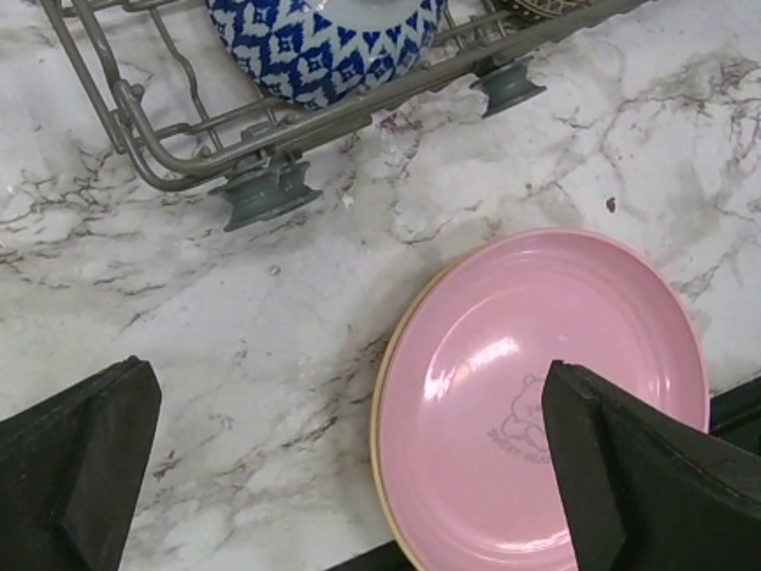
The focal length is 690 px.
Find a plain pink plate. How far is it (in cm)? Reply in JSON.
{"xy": [552, 294], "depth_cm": 37.6}
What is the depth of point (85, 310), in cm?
29.9
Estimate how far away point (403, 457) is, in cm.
34.0
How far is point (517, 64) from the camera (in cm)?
27.6
